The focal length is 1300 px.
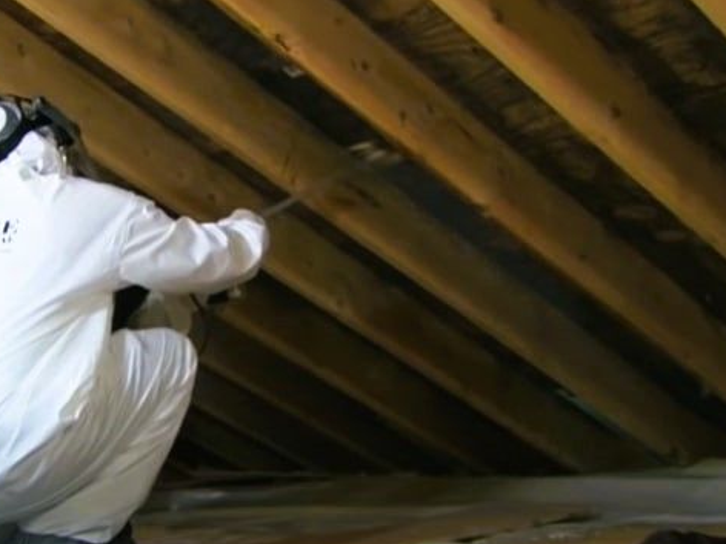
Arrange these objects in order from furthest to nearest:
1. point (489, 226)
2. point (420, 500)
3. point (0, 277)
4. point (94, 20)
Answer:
point (420, 500) → point (489, 226) → point (94, 20) → point (0, 277)

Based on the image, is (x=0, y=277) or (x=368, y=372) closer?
(x=0, y=277)

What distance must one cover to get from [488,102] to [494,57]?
0.21m

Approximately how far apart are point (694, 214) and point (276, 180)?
0.92 m

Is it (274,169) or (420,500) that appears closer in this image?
(274,169)

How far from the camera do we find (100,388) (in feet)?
7.13

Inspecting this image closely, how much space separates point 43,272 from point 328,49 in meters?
0.76

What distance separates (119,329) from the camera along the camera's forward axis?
2.35 meters

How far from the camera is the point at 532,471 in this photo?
14.4 feet

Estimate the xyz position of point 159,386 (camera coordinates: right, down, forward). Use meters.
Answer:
(-0.36, 0.21, 2.30)

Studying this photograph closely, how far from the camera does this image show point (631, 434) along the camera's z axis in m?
3.71

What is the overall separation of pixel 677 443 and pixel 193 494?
1.60 m

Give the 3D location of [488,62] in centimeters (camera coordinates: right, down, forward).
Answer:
(26, -43, 270)

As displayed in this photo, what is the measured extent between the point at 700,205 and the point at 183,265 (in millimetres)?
1053

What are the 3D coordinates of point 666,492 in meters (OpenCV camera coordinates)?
(0.80, 0.59, 3.59)

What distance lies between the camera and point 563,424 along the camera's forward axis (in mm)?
4035

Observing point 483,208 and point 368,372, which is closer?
point 483,208

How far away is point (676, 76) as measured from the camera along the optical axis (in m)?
2.59

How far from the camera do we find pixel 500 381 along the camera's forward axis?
3851 mm

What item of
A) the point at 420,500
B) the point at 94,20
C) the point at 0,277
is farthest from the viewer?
the point at 420,500

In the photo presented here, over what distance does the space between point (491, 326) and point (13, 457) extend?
4.98 ft

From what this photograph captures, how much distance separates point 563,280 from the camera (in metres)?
3.41

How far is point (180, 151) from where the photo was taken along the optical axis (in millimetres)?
3200
